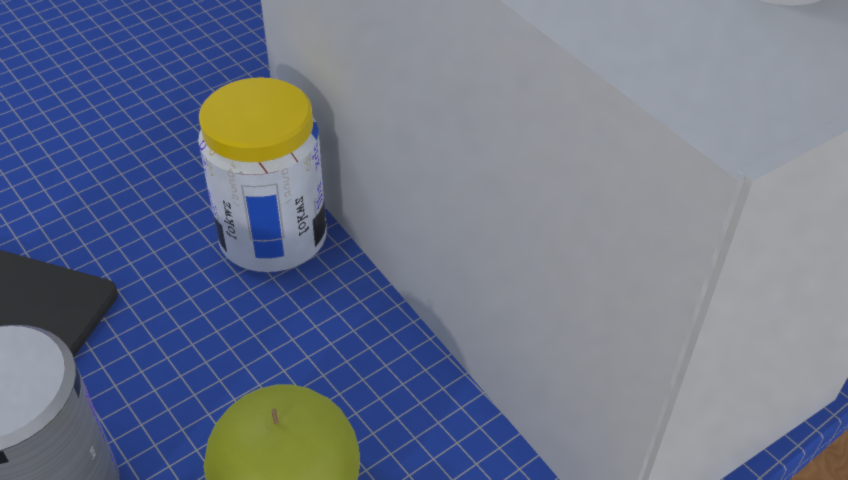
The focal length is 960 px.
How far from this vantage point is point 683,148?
1.122 feet

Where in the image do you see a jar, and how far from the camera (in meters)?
[263, 173], 0.577 meters

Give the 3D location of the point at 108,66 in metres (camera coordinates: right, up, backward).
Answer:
(-0.265, 0.146, -0.806)

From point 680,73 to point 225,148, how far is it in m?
0.297

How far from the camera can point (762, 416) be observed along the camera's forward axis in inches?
20.13

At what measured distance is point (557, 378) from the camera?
1.621 ft

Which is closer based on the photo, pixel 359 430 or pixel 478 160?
pixel 478 160

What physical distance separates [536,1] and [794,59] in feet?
0.345

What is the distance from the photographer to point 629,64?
0.371 metres

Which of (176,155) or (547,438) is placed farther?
(176,155)

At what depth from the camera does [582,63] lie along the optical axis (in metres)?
0.371

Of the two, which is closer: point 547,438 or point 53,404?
point 53,404

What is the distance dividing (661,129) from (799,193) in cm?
5.7

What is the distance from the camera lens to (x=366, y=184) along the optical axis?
608 mm

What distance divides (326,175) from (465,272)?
0.168 meters

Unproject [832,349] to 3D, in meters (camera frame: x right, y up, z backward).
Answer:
(0.217, -0.058, -0.509)

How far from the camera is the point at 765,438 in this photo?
54.3 cm

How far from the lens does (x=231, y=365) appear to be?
59.3cm
